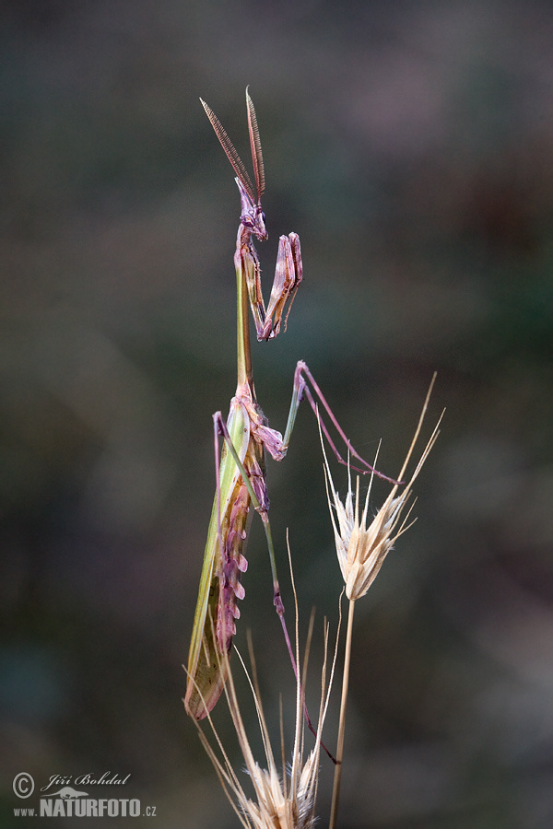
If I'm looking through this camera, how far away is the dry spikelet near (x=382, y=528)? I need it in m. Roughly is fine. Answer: Approx. 0.09 metres.
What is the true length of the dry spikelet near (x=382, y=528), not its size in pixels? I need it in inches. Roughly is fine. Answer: Approx. 1 inch.
